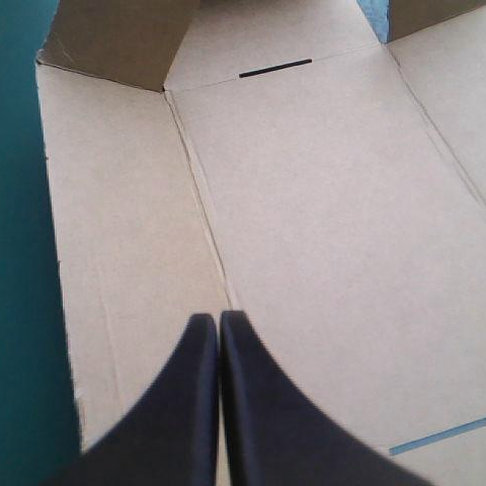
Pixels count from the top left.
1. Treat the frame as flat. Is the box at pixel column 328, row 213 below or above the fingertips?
above
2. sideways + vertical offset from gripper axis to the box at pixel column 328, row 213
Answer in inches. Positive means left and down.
[-3.1, 1.7]
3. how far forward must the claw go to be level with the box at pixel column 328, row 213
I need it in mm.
211
